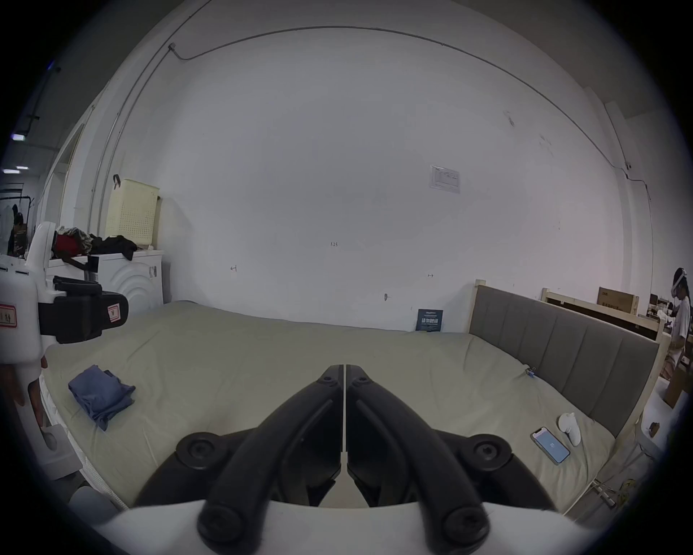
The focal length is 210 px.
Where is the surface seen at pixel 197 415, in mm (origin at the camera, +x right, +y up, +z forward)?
(-362, -334, 336)

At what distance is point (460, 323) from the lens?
48.86 inches

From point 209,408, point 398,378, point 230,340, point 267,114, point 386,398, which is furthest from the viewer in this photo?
point 267,114

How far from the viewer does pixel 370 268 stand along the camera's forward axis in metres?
1.201

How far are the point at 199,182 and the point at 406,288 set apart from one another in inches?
63.43

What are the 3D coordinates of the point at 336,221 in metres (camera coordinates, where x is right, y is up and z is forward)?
(-0.061, 0.331, 1.169)

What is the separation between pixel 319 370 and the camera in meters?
0.663

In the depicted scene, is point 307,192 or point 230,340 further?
point 307,192

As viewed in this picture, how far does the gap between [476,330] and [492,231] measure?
0.687 meters

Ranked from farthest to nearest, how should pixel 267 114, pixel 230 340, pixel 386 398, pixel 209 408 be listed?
pixel 267 114, pixel 230 340, pixel 209 408, pixel 386 398

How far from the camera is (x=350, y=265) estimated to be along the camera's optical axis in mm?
1197

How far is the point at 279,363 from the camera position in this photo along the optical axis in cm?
66.8

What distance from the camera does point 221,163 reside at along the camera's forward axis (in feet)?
3.646

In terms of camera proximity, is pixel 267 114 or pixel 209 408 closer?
pixel 209 408

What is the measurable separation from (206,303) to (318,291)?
32.28 inches

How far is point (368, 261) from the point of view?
1.196m

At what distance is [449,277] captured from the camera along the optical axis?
1.208 metres

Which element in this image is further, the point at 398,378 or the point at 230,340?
the point at 230,340

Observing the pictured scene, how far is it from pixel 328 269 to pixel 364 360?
60.5 cm

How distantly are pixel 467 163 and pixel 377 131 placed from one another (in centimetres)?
65.8

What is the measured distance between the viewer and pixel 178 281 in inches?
47.38

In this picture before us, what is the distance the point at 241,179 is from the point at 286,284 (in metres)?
0.765

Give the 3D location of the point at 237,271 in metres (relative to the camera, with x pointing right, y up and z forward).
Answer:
(-0.701, 0.041, 1.197)
